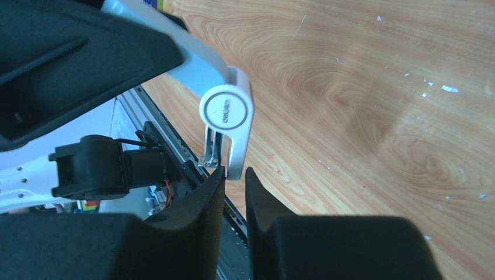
Under 220 mm from my fingertips to the thin white scrap located at column 449, row 88? Write 1 for yes and 0 for no. Answer: 1
